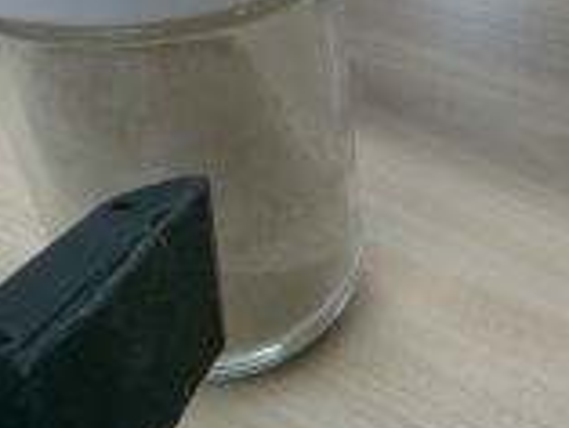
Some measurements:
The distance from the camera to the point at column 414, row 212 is 201 mm.
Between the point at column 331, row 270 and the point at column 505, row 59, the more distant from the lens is the point at column 505, row 59.
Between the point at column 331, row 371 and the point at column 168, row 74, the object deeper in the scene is the point at column 331, row 371.
